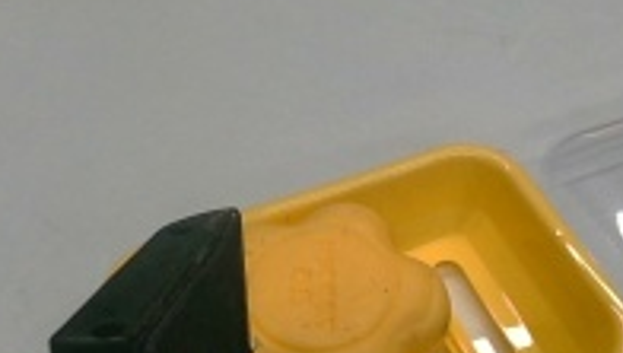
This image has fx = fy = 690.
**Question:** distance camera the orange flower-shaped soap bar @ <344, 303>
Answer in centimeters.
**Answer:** 16.9 cm

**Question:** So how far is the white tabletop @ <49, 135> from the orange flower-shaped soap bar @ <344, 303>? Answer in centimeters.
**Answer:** 15.9 cm

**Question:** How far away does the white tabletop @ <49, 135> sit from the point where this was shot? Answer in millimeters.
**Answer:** 277 mm

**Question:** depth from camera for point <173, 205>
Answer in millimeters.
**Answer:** 252 mm

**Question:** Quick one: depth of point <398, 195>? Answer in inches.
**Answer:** 8.4 in

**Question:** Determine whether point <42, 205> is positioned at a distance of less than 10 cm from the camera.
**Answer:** nope

